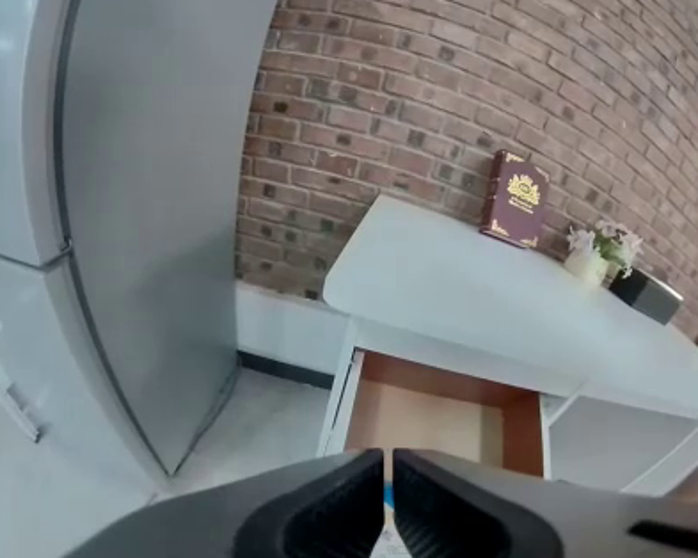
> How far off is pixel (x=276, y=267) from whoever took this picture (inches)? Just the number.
34.3
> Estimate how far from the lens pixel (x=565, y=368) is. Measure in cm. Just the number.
19.3
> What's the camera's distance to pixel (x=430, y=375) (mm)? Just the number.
371
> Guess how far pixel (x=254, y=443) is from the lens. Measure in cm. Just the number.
79.9
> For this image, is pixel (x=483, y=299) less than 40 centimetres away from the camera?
yep
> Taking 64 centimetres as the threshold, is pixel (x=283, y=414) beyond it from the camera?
yep
